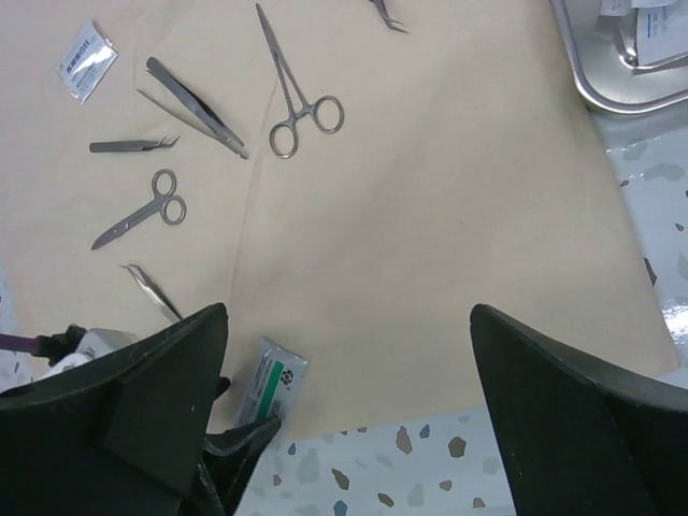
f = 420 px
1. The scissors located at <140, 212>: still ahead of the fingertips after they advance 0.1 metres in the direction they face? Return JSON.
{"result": true}
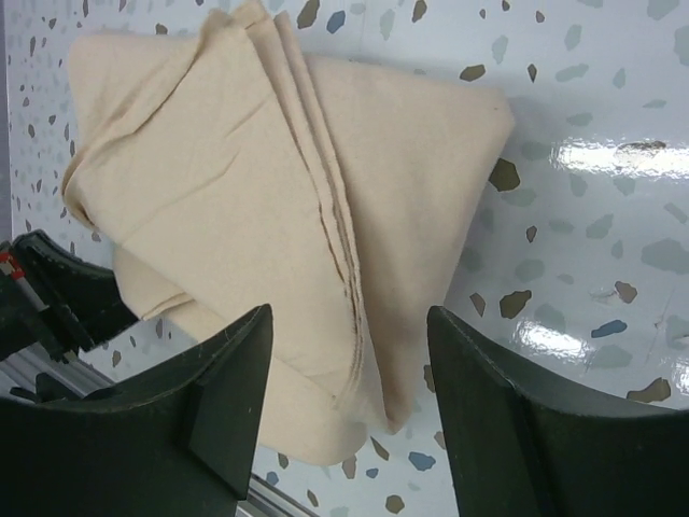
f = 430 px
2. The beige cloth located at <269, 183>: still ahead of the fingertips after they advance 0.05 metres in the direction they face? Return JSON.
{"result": true}
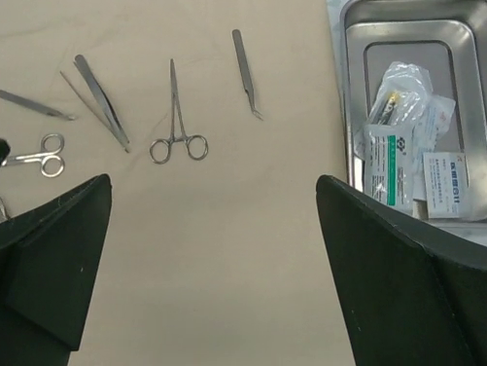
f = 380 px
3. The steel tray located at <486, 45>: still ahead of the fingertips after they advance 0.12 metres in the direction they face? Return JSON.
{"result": true}
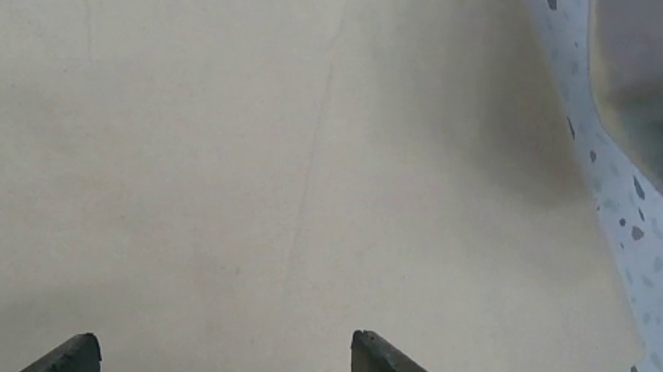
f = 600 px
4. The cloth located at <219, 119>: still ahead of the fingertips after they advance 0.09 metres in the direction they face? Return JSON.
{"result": true}
